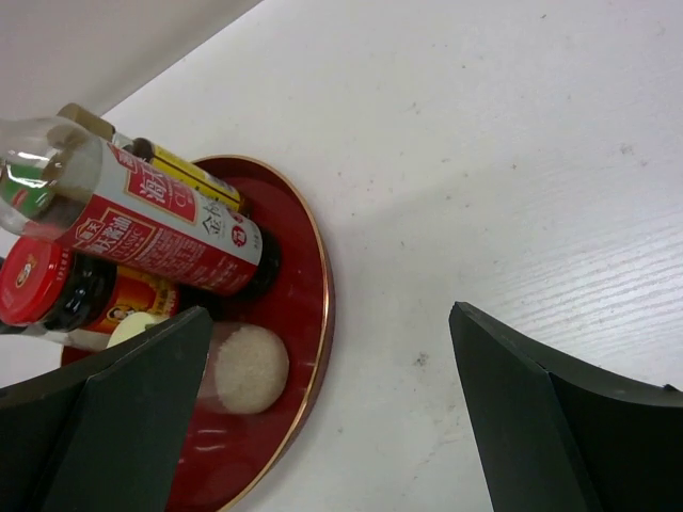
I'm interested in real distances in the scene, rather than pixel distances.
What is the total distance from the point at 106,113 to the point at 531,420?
0.660 meters

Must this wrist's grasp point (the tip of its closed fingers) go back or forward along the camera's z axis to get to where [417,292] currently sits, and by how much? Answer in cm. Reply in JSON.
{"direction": "forward", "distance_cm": 12.6}

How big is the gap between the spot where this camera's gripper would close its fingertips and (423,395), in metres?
0.132

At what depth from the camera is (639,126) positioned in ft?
0.789

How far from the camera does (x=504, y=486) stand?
100 mm

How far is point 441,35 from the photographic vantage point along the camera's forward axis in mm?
332

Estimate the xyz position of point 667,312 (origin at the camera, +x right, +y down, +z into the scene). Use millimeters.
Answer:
(163, 26, 208)

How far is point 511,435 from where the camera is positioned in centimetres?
9.5

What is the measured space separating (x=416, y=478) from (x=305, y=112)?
30.4cm

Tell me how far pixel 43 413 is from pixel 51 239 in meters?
0.176

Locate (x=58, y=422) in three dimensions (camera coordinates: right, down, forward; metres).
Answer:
(-0.049, 0.028, 0.071)

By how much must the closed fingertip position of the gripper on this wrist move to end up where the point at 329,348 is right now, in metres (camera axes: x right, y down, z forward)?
(-0.005, 0.040, 0.134)

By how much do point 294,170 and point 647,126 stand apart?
251 mm

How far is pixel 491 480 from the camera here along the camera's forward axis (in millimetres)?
110

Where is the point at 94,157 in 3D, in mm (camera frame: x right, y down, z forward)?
(-124, -51, 207)

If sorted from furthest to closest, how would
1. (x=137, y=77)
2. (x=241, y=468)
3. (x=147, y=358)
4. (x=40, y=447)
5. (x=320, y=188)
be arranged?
(x=137, y=77), (x=320, y=188), (x=241, y=468), (x=147, y=358), (x=40, y=447)

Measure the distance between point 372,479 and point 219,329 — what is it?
0.437ft

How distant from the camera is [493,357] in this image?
0.347 feet

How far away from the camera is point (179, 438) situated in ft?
0.394

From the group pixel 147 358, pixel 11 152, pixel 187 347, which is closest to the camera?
pixel 147 358

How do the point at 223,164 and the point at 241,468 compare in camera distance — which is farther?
the point at 223,164

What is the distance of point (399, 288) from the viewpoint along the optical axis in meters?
0.282

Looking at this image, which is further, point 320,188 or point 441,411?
point 320,188

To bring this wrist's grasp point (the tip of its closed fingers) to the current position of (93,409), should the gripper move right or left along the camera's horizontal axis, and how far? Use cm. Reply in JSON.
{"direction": "left", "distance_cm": 4.3}

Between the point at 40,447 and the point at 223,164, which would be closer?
the point at 40,447

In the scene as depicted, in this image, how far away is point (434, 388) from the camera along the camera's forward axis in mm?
251
